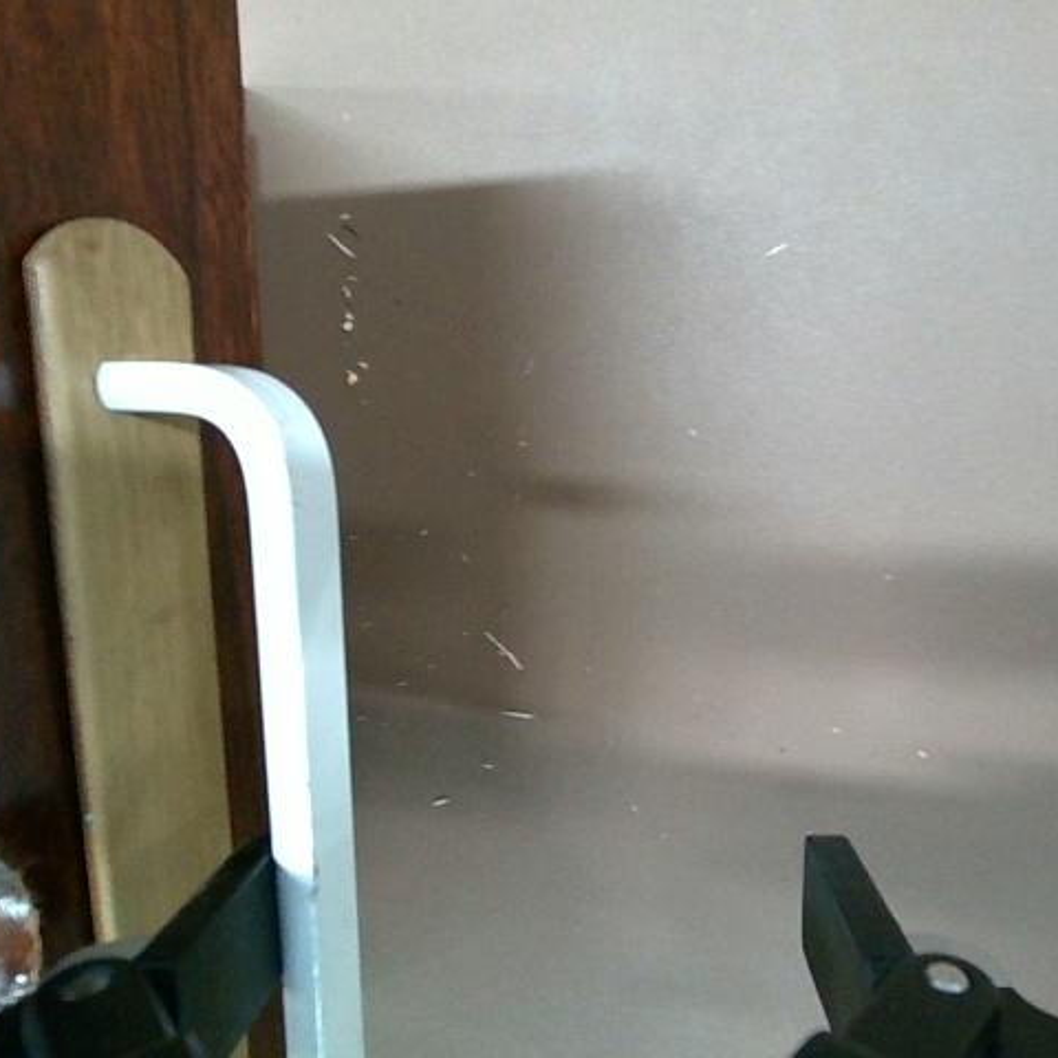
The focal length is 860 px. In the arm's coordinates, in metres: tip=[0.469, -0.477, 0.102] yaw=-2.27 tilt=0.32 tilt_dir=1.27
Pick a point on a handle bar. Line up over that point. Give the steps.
Handle bar: at (309, 660)
Where the gripper would land: (683, 662)
Error right in the picture ≈ -0.023 m
Error up in the picture ≈ 0.052 m
Picture right, in the arm's axes = (cos(yaw), sin(yaw)) = (cos(-2.27), sin(-2.27)) = (-0.644, -0.765)
Picture up, in the arm's axes = (-sin(yaw), cos(yaw)) = (0.765, -0.644)
Move = error right * picture right + error up * picture up = -0.023 * (-0.644, -0.765) + 0.052 * (0.765, -0.644) = (0.055, -0.016) m
Goal = tip + move = (0.469, -0.477) + (0.055, -0.016) = (0.524, -0.493) m
Length of the move = sqrt(0.055^2 + (-0.016)^2) = 0.057 m
Lined up before the move (within 0.02 m)? 0.057 >= 0.02, so no
